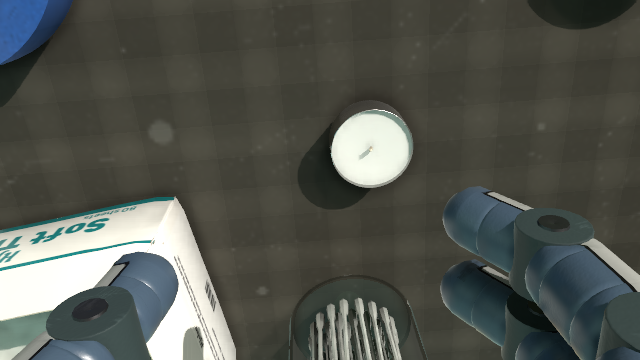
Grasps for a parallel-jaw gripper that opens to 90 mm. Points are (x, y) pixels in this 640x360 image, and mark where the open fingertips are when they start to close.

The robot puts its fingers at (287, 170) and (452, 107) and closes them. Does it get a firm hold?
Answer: Yes

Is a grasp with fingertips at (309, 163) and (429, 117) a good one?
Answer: Yes

